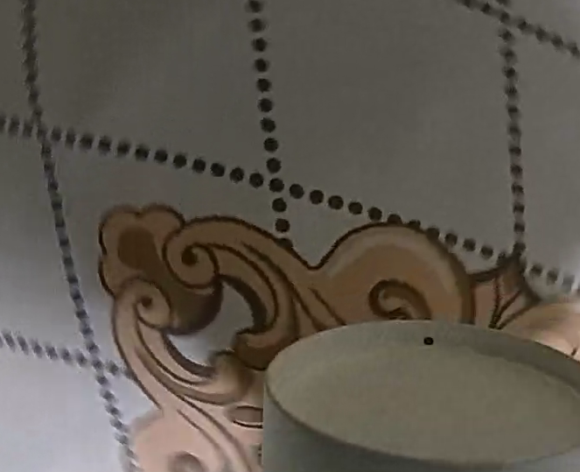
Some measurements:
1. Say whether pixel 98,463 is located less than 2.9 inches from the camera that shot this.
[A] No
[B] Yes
[A] No
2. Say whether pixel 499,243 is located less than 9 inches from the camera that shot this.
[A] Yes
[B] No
[A] Yes
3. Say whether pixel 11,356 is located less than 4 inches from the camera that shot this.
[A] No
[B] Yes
[A] No
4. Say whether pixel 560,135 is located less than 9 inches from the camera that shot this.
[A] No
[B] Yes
[B] Yes
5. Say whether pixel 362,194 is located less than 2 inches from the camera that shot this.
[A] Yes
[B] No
[B] No
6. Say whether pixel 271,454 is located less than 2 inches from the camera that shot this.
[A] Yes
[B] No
[B] No
